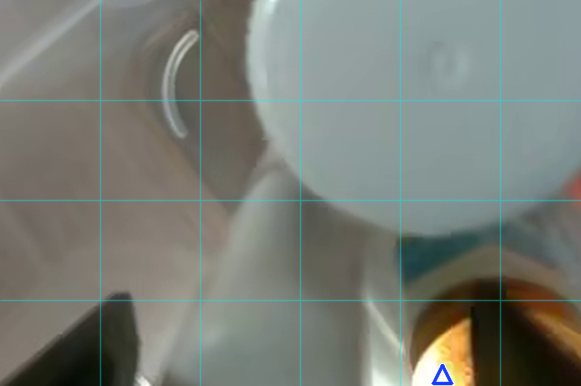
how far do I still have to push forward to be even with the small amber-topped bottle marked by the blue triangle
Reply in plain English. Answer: 0.5 inches in the pointing direction.
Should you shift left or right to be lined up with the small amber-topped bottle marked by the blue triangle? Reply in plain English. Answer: Right, as far as I can tell.
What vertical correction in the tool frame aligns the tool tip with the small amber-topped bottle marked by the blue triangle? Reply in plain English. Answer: Just 1.1 inches down.
